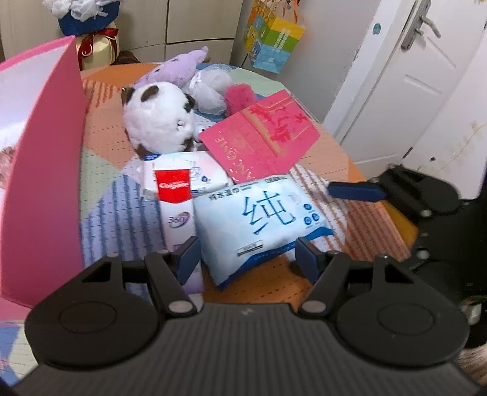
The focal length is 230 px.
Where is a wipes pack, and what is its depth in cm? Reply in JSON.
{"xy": [262, 225], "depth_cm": 18.3}
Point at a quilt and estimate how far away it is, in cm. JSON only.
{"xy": [103, 146], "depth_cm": 22.6}
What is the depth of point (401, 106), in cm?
75.0
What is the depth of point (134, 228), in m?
0.18
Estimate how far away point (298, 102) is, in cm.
38.5
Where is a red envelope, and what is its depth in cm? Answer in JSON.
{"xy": [262, 143], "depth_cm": 25.3}
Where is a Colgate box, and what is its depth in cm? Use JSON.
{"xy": [175, 195], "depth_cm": 18.6}
